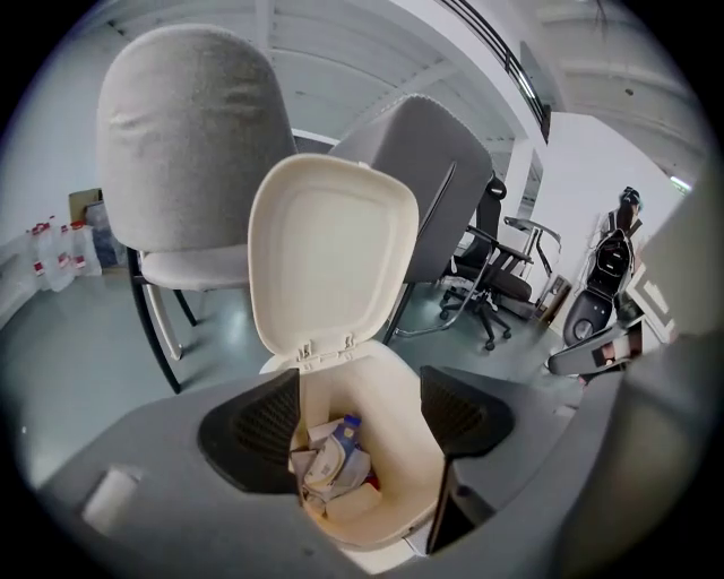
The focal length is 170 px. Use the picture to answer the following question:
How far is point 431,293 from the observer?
5.241ft

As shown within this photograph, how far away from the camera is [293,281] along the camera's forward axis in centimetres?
17.8

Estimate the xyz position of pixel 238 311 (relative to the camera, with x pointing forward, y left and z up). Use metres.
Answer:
(0.785, 0.648, -0.148)

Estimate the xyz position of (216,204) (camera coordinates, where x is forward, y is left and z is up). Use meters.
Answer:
(0.166, 0.182, 0.101)

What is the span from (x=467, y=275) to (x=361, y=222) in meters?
0.905

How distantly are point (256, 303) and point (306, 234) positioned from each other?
0.084 meters

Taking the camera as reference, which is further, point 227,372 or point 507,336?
point 507,336

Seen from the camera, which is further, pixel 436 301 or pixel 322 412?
pixel 436 301

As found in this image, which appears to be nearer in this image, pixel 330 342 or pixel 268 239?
pixel 268 239

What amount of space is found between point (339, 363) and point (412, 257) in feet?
1.023

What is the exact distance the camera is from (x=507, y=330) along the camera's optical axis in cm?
110.0

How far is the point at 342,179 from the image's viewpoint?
14.3 centimetres

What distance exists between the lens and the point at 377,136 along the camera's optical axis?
21.7cm

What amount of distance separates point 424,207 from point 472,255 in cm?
100.3

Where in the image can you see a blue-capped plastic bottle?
(337, 451)

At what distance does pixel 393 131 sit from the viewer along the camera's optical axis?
21.0cm

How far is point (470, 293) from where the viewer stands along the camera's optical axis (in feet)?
3.138

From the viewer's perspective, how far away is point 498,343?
1.035m
